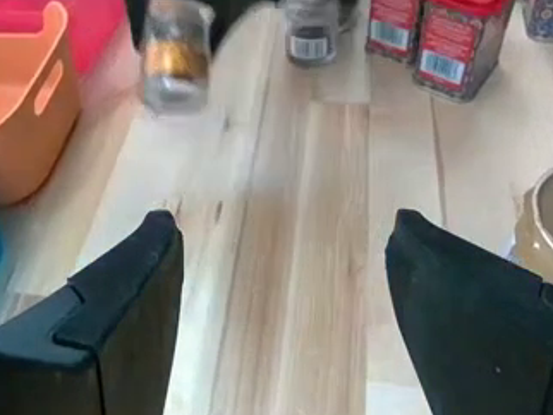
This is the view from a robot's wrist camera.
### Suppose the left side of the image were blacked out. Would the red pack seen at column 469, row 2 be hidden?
no

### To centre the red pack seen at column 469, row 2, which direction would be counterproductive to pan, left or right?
left

